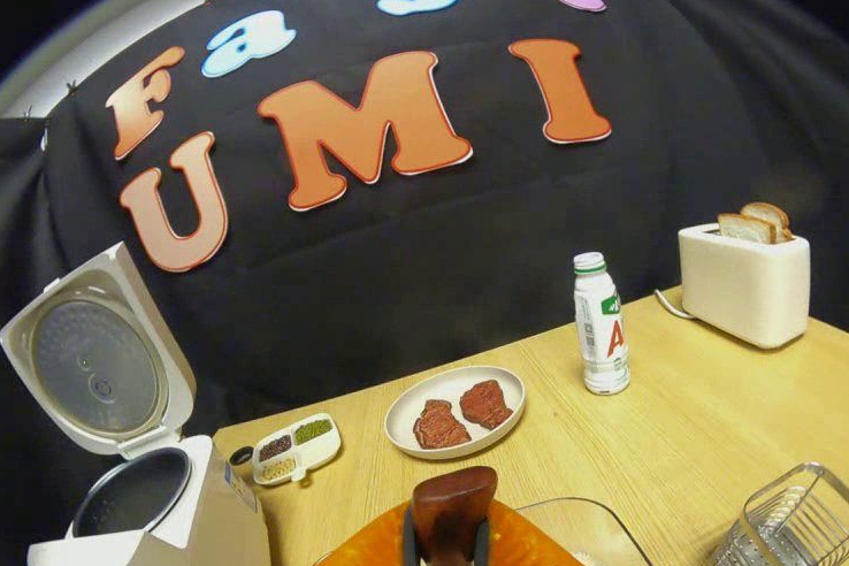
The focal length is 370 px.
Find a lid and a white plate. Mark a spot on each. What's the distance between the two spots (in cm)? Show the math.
Lid: at (143, 392), depth: about 31.7 cm
White plate: at (444, 387), depth: about 58.8 cm
Gap in the image plane: about 34.6 cm
Depth gap = 58.8 - 31.7 = 27.1 cm
Straight-line distance = sqrt(gap in the image plane^2 + depth gap^2) = sqrt(34.6^2 + 27.1^2) = 43.9 cm
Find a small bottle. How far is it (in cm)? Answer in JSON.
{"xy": [598, 300], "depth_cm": 40.4}
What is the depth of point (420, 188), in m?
0.645
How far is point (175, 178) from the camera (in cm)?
59.3
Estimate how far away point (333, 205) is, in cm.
65.0
